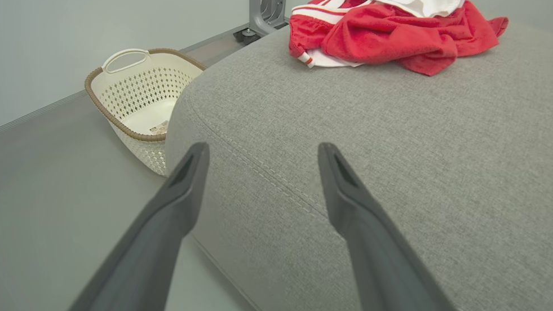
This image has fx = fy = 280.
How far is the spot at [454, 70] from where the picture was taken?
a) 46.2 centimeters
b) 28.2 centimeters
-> b
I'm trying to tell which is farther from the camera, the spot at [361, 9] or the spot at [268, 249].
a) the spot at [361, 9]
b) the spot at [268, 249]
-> a
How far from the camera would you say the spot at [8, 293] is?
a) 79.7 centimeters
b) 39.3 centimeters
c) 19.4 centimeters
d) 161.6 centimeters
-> b
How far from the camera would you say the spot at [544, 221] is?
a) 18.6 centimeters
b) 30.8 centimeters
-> a
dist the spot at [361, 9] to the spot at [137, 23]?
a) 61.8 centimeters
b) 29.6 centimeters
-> a
